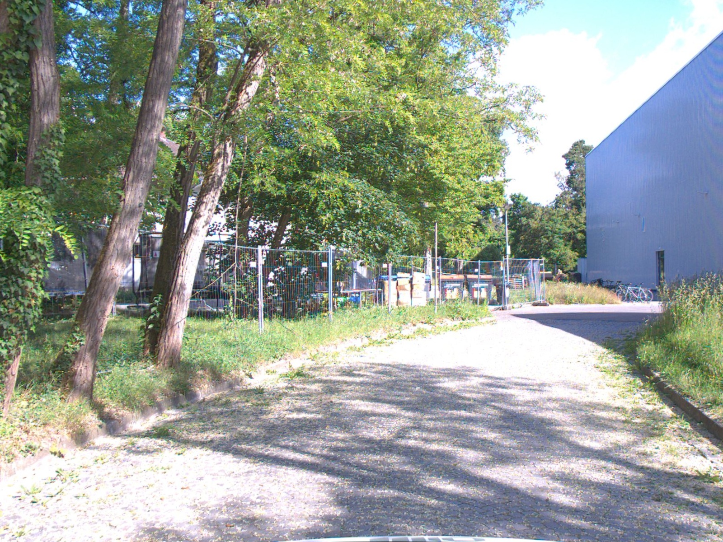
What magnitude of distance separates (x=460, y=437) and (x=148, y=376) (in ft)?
13.9

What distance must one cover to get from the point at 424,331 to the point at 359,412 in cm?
1210

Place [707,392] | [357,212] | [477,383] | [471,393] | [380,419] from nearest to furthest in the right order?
[380,419] → [707,392] → [471,393] → [477,383] → [357,212]

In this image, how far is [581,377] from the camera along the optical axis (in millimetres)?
10798

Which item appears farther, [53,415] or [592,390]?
[592,390]

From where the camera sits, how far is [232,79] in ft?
30.6

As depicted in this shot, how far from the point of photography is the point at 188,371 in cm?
971

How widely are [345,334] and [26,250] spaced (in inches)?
426

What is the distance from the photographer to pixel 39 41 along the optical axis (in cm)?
565

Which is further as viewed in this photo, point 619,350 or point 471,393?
point 619,350

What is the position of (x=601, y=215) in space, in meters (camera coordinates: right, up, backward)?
(24.88, 5.51, -74.63)

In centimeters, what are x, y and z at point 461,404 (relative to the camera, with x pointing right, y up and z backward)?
(118, -150, -858)

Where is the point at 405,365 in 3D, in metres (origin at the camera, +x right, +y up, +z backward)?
(0.73, -1.51, -12.30)

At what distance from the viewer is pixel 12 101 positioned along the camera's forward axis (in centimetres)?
575

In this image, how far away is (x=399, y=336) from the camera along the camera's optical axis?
699 inches

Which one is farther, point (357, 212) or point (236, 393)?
point (357, 212)

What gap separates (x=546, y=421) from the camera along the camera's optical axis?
767cm

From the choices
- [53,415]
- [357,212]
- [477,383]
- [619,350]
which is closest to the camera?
[53,415]

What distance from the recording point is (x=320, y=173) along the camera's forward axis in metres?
19.5

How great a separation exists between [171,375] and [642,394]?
6.13 meters

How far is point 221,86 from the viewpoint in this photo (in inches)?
383

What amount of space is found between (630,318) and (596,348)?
955 centimetres

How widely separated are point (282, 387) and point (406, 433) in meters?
3.50
